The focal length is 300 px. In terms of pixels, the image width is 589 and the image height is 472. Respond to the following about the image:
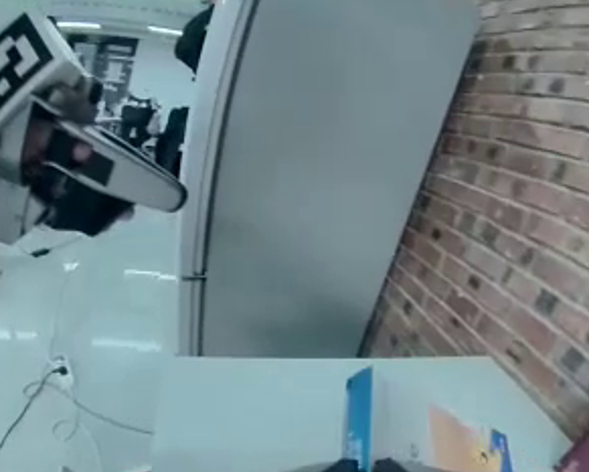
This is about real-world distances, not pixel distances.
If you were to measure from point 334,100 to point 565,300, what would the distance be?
0.602m

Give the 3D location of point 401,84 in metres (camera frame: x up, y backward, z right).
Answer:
(0.356, -0.661, 0.227)

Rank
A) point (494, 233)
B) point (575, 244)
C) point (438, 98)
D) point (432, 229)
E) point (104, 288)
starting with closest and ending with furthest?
point (575, 244) → point (494, 233) → point (438, 98) → point (432, 229) → point (104, 288)

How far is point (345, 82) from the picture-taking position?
25.16 inches

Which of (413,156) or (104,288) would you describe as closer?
(413,156)

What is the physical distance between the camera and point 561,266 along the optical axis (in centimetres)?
41.1

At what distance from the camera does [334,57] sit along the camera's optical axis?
61.6 centimetres

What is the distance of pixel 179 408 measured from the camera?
305mm

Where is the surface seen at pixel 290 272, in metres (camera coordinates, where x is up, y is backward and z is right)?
(-0.090, -0.770, -0.011)

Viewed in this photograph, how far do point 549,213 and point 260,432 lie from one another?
0.605 metres

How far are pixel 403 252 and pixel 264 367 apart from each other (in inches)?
25.15

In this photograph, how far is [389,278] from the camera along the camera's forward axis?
3.073 ft

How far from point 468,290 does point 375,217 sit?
11.70 inches

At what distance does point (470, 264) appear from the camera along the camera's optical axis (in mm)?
625

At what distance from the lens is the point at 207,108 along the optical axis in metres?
0.597

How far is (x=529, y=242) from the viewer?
48.8cm

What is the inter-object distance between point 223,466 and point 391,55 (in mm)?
783

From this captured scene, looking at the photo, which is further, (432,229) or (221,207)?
(432,229)

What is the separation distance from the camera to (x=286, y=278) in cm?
77.5

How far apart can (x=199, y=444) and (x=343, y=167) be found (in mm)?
609

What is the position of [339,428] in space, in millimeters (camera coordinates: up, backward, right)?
(-224, -309, 45)

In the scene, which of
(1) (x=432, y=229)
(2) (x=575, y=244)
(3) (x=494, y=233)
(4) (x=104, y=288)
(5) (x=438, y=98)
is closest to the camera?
(2) (x=575, y=244)
